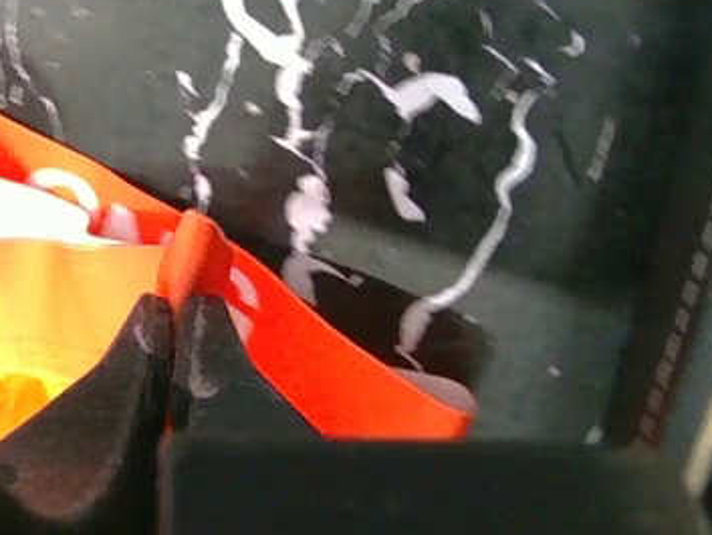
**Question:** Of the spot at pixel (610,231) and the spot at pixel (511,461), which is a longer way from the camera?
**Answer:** spot at pixel (610,231)

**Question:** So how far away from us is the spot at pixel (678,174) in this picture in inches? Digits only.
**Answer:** 6.0

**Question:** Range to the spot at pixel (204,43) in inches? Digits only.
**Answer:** 6.5

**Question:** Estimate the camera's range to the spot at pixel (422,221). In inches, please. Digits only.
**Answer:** 6.7

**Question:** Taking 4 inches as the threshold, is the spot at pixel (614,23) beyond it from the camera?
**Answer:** Yes

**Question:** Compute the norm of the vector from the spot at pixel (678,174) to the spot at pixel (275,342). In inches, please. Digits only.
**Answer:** 2.9

